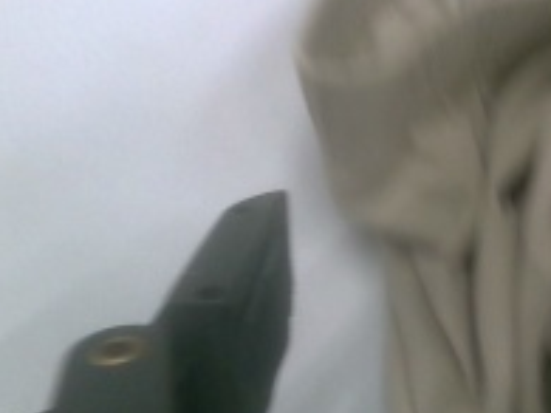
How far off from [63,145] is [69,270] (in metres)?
0.039

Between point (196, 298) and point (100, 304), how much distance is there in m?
0.083

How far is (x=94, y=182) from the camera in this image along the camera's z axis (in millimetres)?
170

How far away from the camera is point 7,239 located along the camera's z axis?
0.527 feet

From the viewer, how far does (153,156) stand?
17.4cm

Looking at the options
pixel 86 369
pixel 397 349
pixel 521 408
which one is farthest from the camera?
pixel 397 349

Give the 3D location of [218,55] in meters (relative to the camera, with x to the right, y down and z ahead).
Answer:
(-0.017, -0.047, 0.195)

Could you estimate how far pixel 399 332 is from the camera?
13.1 centimetres

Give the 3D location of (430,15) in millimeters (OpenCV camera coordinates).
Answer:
(42, -52, 162)

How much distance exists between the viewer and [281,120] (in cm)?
18.1

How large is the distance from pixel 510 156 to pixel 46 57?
0.455ft

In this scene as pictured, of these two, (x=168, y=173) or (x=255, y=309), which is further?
(x=168, y=173)

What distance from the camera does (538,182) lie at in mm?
133

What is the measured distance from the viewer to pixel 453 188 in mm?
148

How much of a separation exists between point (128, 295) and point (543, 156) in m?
0.104

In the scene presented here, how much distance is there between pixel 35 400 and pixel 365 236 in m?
0.084

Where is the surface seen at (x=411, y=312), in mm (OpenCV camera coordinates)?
(30, 23, 131)

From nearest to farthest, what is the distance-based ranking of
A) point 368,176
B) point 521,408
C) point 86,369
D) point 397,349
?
point 86,369, point 521,408, point 397,349, point 368,176

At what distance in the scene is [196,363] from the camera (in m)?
0.073

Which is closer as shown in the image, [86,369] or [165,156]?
[86,369]

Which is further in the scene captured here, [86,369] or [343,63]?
[343,63]

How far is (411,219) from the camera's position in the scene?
5.63 inches

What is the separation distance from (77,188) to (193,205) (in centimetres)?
3.0
